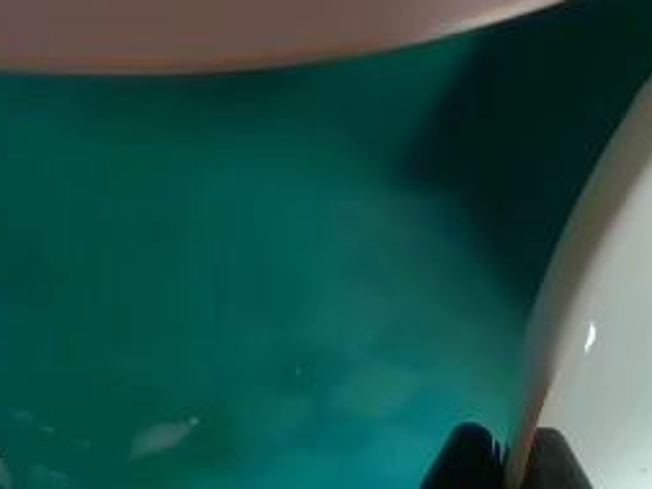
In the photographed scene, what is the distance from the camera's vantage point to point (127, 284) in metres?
0.121

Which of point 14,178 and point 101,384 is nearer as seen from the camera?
point 14,178

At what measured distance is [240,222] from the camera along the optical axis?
0.375 feet

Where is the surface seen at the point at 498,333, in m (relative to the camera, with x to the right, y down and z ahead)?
(0.027, 0.014, 0.129)

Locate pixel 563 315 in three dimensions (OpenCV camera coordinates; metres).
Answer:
(0.027, 0.008, 0.093)

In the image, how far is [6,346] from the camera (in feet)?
0.418

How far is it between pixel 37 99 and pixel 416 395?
0.071m

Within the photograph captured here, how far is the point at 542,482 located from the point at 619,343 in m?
0.025

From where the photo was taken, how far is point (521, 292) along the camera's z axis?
124 millimetres

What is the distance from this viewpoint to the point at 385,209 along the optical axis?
0.372 feet

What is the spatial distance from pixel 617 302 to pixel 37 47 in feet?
0.208

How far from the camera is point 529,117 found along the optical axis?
0.343 ft

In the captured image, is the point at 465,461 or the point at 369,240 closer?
the point at 465,461

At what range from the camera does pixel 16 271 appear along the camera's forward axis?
0.390 ft

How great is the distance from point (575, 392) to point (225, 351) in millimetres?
54

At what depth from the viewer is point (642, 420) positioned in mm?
103

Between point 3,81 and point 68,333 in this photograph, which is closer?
point 3,81

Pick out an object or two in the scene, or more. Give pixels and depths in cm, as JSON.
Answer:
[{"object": "tray floor", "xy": [194, 299], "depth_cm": 12.3}]
